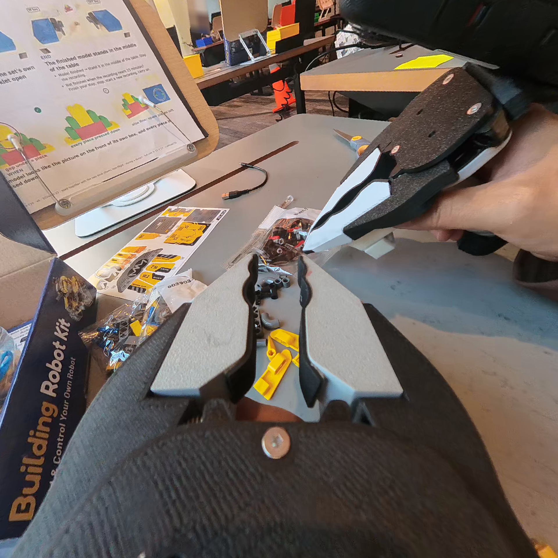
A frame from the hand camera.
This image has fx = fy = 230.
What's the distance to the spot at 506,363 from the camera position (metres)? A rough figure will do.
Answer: Roughly 0.16 meters
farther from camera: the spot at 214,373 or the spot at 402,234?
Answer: The spot at 402,234
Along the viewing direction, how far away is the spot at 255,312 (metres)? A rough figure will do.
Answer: Roughly 0.22 meters
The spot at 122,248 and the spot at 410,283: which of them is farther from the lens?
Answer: The spot at 122,248
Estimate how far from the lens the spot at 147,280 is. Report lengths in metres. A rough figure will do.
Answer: Roughly 0.29 meters
